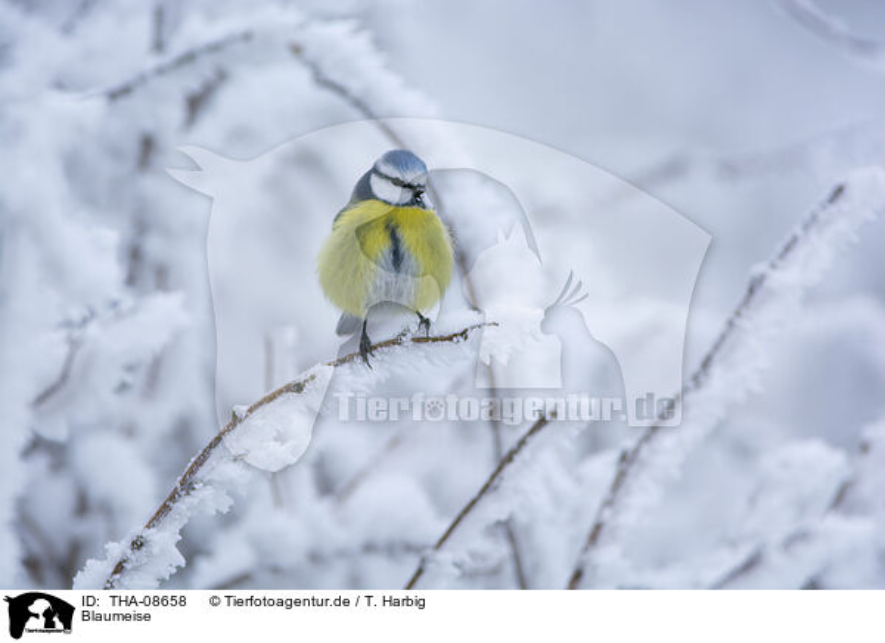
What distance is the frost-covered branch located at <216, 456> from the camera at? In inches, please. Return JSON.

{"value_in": 15.2}

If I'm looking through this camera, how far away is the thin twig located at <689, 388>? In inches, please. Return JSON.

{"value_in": 18.0}

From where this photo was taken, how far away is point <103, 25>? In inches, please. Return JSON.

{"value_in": 22.8}

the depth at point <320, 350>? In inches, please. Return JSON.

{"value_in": 23.1}

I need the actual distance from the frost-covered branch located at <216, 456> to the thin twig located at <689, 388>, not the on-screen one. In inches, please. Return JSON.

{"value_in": 9.2}

